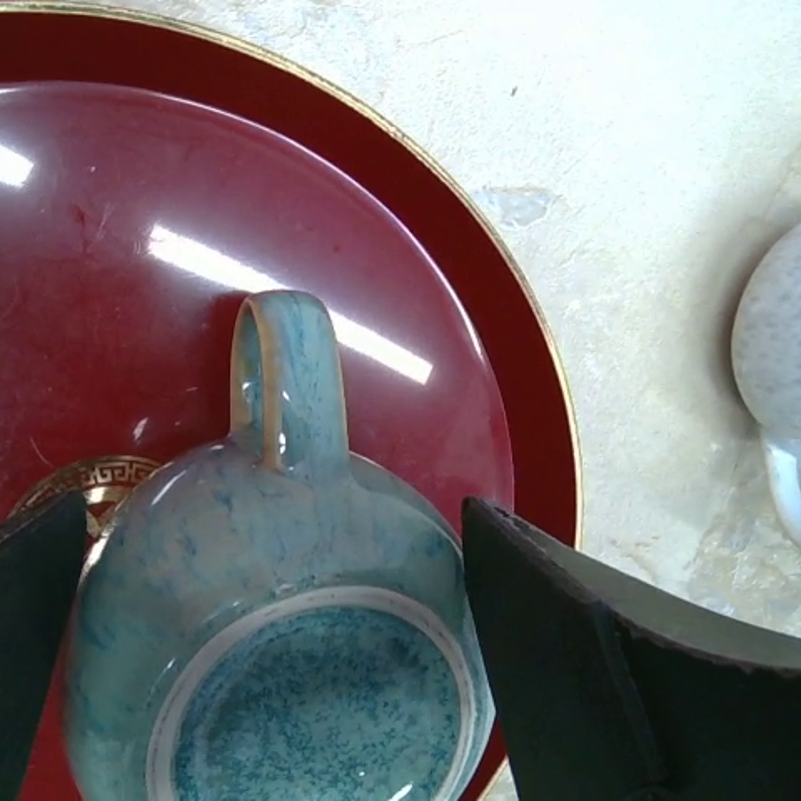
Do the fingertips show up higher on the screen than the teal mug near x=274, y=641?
Yes.
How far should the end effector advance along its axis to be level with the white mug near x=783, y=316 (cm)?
Around 8.5 cm forward.
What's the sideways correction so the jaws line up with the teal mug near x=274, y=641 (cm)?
0.2 cm to the right, approximately.
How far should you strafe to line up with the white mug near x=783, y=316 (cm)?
From here, 16.9 cm to the right.
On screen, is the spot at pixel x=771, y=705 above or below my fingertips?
In the picture, the spot at pixel x=771, y=705 is below the fingertips.
